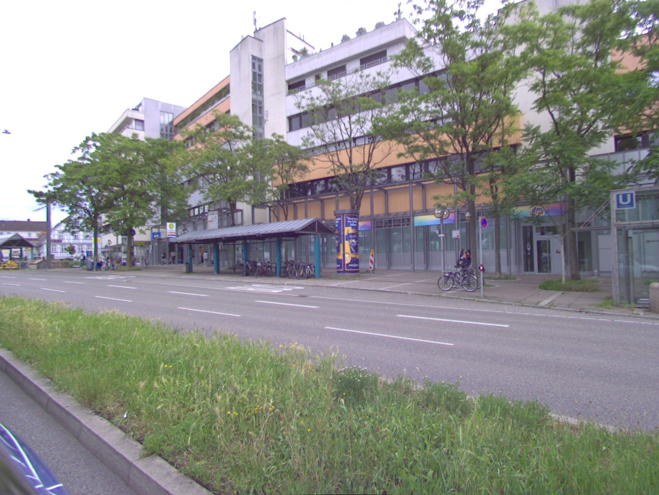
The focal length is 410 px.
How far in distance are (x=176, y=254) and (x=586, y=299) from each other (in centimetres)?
4759

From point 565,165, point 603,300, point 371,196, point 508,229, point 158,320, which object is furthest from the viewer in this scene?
point 371,196

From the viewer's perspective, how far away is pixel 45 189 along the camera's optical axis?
36242 mm

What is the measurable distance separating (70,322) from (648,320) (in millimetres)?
12980

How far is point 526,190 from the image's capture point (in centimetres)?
1637

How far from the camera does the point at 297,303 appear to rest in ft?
48.8

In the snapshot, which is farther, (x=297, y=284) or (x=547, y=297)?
(x=297, y=284)

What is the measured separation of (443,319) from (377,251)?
2360cm

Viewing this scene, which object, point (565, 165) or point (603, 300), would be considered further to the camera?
point (565, 165)

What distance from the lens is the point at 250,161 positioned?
35.6 metres

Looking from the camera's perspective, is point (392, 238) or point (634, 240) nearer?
point (634, 240)

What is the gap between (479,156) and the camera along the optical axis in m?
18.8

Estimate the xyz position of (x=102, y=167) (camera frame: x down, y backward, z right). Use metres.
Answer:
(-6.65, -36.11, -19.39)

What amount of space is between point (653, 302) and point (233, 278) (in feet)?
76.3

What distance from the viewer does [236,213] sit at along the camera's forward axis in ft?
146

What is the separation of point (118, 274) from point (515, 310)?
33.6m

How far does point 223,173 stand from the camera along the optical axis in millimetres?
32460

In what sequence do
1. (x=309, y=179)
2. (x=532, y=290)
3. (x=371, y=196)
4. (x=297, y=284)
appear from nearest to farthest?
(x=532, y=290) → (x=297, y=284) → (x=371, y=196) → (x=309, y=179)

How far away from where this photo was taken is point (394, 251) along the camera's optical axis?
109 ft

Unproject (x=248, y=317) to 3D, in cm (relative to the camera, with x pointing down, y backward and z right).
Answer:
(178, -1086, -211)

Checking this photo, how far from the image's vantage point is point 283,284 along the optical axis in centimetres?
2364

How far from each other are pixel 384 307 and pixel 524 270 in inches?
684

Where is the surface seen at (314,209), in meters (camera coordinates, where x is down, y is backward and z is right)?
(-3.43, -38.19, -1.32)
